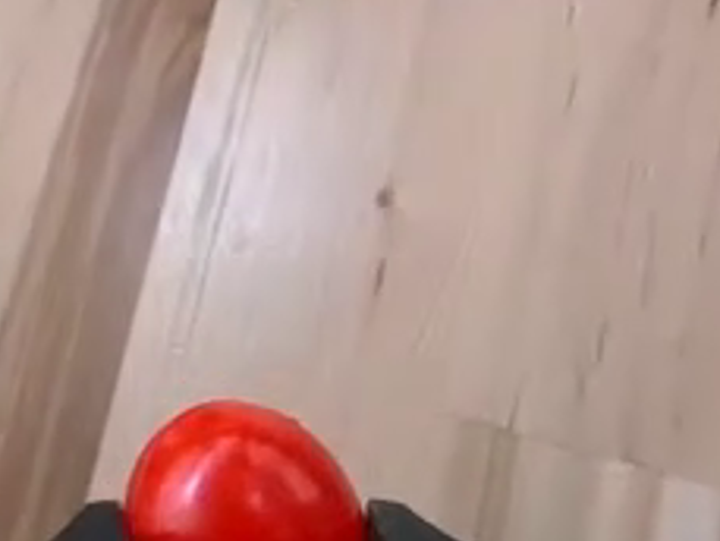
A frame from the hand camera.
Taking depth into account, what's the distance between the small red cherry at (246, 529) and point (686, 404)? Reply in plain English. Roughly 84 mm.
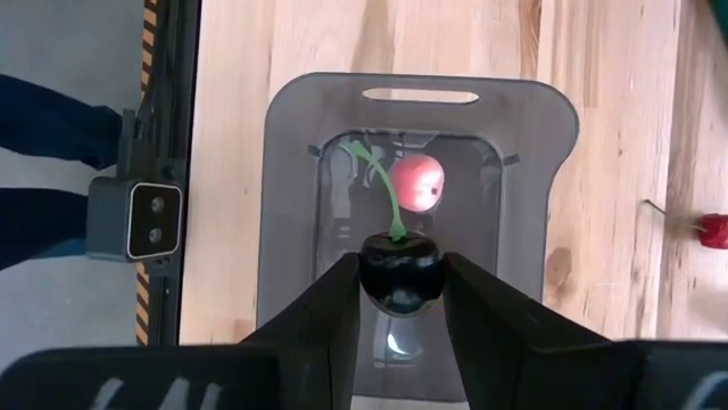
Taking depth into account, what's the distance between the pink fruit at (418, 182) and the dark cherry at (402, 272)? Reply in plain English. Roughly 119 mm.
